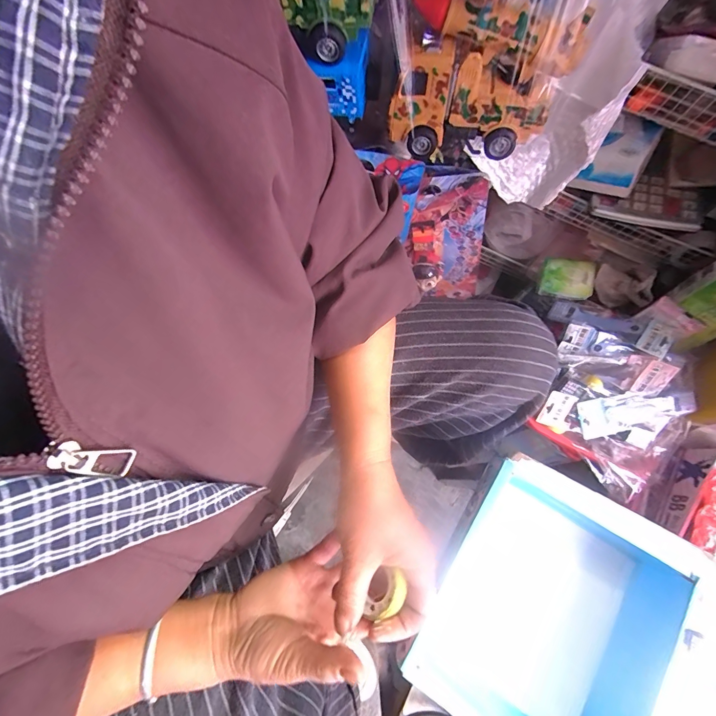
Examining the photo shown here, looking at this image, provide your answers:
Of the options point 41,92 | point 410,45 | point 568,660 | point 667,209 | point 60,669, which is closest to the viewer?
point 41,92

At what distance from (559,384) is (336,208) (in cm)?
41.9

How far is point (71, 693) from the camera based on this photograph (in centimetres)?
23.0

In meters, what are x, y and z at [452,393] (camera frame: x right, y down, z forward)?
(0.098, 0.038, 0.372)

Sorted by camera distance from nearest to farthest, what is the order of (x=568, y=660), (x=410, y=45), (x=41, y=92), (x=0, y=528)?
1. (x=41, y=92)
2. (x=0, y=528)
3. (x=410, y=45)
4. (x=568, y=660)

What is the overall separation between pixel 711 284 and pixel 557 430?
260 mm

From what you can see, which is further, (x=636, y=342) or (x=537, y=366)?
(x=636, y=342)

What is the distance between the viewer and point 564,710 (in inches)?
12.91

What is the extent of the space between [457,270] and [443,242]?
0.234ft

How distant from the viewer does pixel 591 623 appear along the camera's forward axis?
1.149 ft

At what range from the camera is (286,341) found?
0.687ft

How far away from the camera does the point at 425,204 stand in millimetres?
458

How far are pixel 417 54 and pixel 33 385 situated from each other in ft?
1.185

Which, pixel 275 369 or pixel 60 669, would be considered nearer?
pixel 275 369

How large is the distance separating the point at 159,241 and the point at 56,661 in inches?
10.88

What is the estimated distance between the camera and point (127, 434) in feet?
0.507

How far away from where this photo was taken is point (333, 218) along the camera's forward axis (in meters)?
0.251

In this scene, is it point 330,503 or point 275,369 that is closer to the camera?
point 275,369

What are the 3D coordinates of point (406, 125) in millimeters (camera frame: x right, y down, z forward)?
(48, -227, 349)

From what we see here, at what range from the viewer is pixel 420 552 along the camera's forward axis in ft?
0.824

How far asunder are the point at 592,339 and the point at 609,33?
345mm

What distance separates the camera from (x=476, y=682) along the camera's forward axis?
33.8 cm

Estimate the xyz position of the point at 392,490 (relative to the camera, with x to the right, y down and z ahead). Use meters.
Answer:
(0.027, 0.103, 0.277)
